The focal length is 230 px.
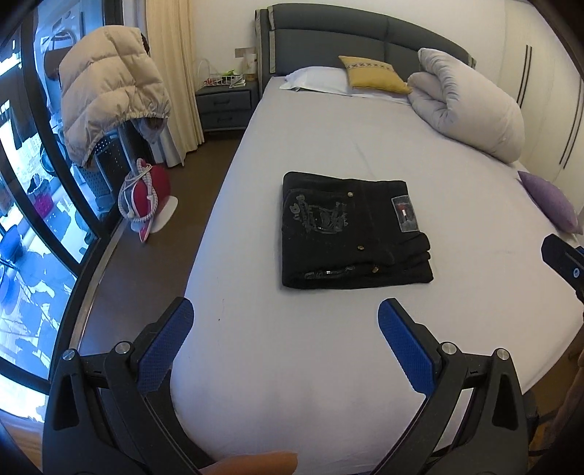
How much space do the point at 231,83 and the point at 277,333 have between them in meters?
1.830

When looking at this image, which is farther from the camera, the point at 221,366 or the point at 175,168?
the point at 175,168

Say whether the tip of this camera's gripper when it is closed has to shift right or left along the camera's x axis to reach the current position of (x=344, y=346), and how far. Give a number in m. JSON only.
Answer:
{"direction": "right", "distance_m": 0.072}

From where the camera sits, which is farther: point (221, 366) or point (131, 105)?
point (131, 105)

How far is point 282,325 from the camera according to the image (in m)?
0.273

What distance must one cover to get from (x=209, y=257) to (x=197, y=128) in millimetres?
1617

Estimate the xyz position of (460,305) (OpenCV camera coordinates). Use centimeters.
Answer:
(28.8, 10.8, 28.3)

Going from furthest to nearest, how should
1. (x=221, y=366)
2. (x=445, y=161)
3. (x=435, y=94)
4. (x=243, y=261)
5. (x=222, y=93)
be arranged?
(x=222, y=93) → (x=435, y=94) → (x=445, y=161) → (x=243, y=261) → (x=221, y=366)

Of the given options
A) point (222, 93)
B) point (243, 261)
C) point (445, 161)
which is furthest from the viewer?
point (222, 93)

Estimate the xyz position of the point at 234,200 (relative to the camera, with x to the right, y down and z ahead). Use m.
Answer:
(-0.104, -0.080, 0.451)

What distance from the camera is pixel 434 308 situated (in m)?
0.284

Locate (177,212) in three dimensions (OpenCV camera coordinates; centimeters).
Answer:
(-61.2, -15.7, 117.7)

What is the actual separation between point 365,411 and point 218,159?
165.7 cm

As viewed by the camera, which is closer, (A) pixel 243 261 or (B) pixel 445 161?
(A) pixel 243 261

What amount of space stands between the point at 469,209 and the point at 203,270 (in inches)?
25.53

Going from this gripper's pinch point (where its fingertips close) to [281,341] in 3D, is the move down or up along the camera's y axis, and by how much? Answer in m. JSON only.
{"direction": "down", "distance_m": 0.088}

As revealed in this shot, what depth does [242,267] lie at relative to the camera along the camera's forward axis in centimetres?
33.6

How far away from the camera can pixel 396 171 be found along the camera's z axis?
0.554 meters

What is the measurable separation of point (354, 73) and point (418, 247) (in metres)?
1.371

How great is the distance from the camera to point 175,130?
4.376 ft

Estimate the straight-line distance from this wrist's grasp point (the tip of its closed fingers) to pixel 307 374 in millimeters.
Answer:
159

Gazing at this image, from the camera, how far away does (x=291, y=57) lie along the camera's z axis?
1.377m

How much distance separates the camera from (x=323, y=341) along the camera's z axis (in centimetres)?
25.9

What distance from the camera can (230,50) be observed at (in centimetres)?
141.5

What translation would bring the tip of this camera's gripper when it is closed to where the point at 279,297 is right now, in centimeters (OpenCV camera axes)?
(-0.9, 4.3, 17.0)

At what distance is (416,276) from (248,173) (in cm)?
42.2

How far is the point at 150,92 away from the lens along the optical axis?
2.286 ft
